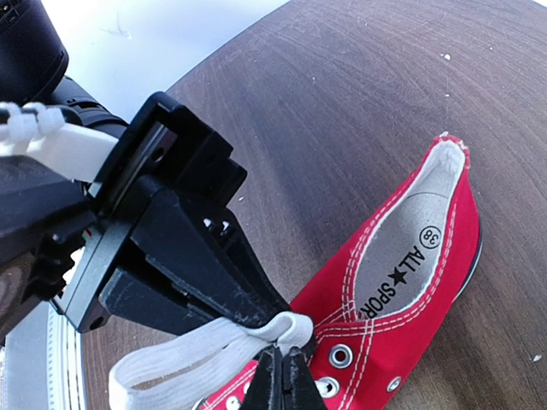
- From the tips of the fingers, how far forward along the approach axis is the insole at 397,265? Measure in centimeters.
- 4 centimeters
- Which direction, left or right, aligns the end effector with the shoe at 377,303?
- Right
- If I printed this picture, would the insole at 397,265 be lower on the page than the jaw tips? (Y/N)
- N
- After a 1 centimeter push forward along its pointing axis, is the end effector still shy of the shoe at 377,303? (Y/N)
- Y
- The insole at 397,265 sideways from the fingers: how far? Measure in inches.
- Right 2 inches
